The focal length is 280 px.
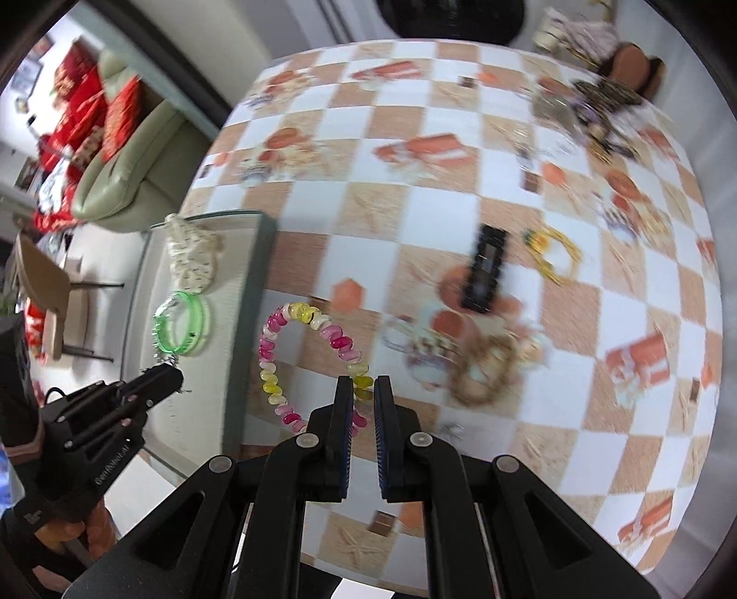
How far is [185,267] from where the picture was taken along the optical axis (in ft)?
0.92

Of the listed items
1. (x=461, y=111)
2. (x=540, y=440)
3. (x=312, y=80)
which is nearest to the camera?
(x=540, y=440)

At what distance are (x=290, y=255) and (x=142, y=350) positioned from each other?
0.872 ft

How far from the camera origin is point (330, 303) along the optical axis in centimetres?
25.4

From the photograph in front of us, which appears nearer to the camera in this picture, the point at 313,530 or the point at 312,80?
the point at 313,530

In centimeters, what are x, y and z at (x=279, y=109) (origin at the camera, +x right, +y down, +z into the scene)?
(-12.2, -30.5, 32.9)

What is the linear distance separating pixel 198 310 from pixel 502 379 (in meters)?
0.32

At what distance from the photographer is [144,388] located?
0.499 feet

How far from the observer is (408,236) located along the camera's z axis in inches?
9.68

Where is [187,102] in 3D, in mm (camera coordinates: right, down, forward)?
(-596, -726, 626)

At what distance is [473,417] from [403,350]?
8.1 centimetres

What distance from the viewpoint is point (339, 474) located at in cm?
6.6

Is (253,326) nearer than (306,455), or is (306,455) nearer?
(306,455)

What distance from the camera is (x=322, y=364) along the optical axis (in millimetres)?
246

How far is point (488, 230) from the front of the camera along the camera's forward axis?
0.733 ft

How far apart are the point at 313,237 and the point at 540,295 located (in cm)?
21.8

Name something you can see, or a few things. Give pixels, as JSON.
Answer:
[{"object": "pink-and-yellow bead bracelet", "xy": [304, 360]}]

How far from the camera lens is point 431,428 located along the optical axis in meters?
0.21
